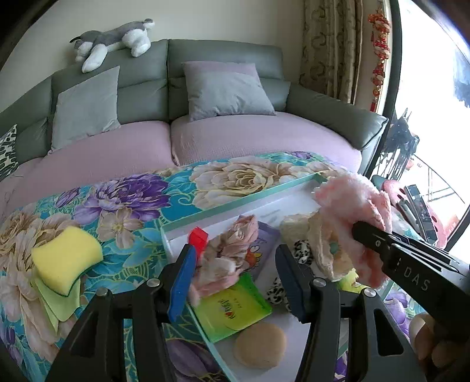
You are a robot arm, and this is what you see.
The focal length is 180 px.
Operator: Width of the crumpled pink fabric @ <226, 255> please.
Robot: 4.4 centimetres
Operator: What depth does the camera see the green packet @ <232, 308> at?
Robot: 14.3 centimetres
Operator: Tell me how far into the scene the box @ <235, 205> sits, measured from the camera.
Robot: 25.6 centimetres
